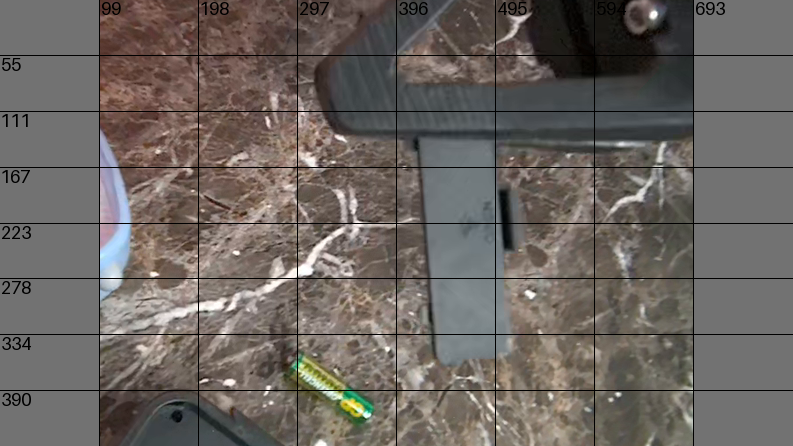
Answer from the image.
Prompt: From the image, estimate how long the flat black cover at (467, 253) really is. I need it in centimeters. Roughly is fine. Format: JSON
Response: {"estimate_cm": 4}

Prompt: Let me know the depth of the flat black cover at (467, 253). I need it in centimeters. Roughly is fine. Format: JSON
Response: {"estimate_cm": 13}

